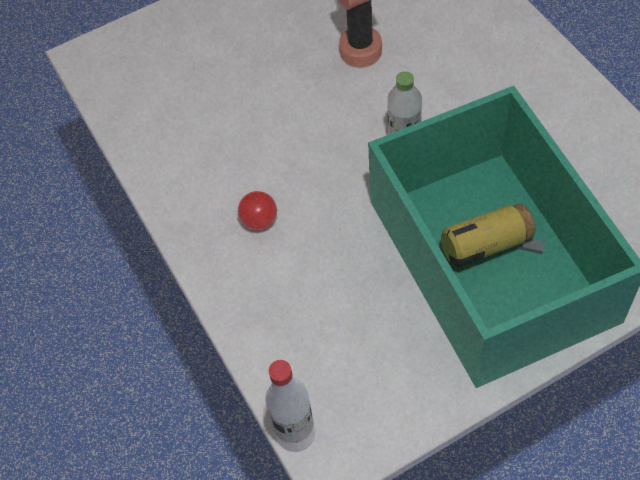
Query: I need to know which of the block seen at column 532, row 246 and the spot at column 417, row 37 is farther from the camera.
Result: The spot at column 417, row 37.
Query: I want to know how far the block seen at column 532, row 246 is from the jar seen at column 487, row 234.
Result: About 0.10m.
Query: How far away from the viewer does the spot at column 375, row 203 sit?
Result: About 1.64m.
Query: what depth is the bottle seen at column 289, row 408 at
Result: About 1.32m.
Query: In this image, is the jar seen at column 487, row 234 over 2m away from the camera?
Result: No.
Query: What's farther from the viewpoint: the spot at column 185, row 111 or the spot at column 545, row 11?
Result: The spot at column 545, row 11.
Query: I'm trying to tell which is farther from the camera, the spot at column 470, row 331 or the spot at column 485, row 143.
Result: The spot at column 485, row 143.
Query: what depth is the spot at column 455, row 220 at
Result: About 1.64m.
